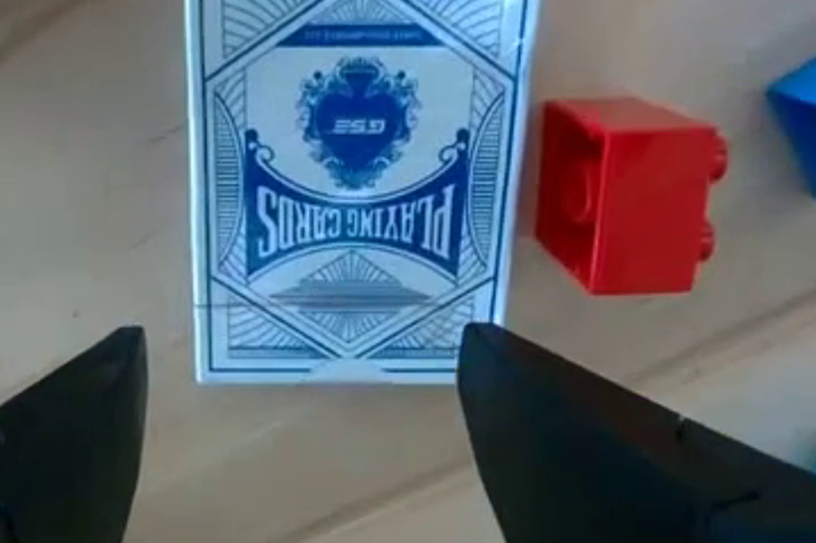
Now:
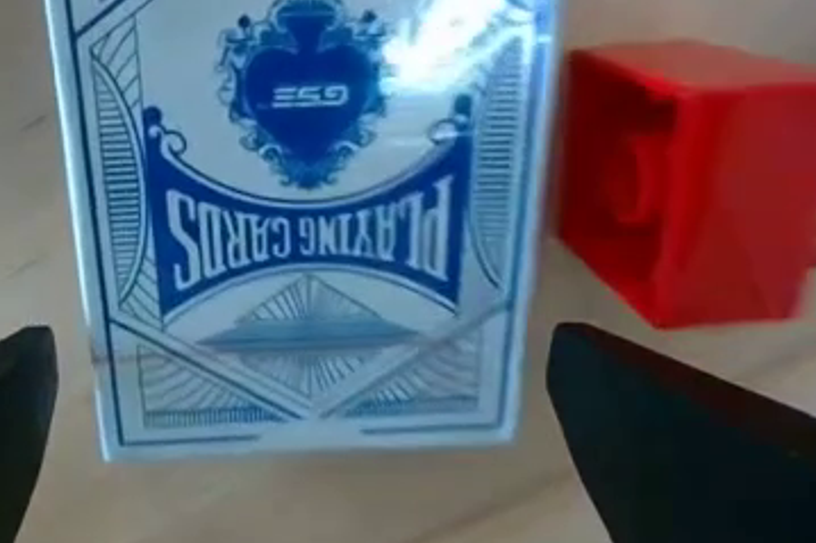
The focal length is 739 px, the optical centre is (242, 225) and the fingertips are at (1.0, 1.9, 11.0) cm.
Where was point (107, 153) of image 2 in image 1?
[220, 159]
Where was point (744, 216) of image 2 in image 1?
[651, 219]
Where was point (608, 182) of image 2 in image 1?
[566, 194]
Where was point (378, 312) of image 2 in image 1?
[399, 280]
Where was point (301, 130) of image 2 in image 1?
[352, 149]
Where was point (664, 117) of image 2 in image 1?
[597, 149]
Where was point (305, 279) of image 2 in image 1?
[349, 253]
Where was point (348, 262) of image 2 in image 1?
[380, 243]
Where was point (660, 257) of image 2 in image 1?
[594, 246]
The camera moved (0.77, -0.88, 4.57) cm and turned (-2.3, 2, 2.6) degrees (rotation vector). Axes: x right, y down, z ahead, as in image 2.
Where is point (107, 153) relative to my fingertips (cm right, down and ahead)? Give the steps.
Same point in image 1: (220, 159)
Lens distortion: small
With the camera's turn undone = (220, 159) rotated by (2.3, -2, -2.6) degrees = (190, 131)
Parallax in x = 190 - 107 = 83 px
Pixels from centre = 190 - 242 = -52 px
Depth = (focal length * move right - pixels from centre * move ahead) / parallax = (739 * 0.77 - (-52) * 4.57) / 83 = (569.03 - (-237.64)) / 83 = 806.67 / 83 = 9.7 cm
Right of the camera = (x - centre x) * depth / focal length = (107 - 242) * 9.7 / 739 = -1.8 cm
Down from the camera = (y - centre y) * depth / focal length = (153 - 225) * 9.7 / 739 = -0.9 cm
From the fingertips = (right, down, depth) - fingertips = (-1.8, -0.9, 9.7) - (1.0, 1.9, 11.0) = (-2.8, -2.8, -1.3) cm
Between the fingers? no
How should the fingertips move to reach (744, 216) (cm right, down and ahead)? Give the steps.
Same point in image 1: (651, 219)
Lens distortion: small
With the camera's turn undone = (651, 219) rotated by (2.3, -2, -2.6) degrees = (617, 172)
Parallax in x = 617 - 744 = -127 px
Pixels from centre = 617 - 242 = 375 px
Depth = (focal length * move right - pixels from centre * move ahead) / parallax = (739 * 0.77 - 375 * 4.57) / (-127) = (569.03 - 1713.75) / (-127) = -1144.72 / (-127) = 9.0 cm
Right of the camera = (x - centre x) * depth / focal length = (744 - 242) * 9.0 / 739 = 6.1 cm
Down from the camera = (y - centre y) * depth / focal length = (216 - 225) * 9.0 / 739 = -0.1 cm
From the fingertips = (right, down, depth) - fingertips = (6.1, -0.1, 9.0) - (1.0, 1.9, 11.0) = (5.1, -2.0, -2.0) cm
Between the fingers? no
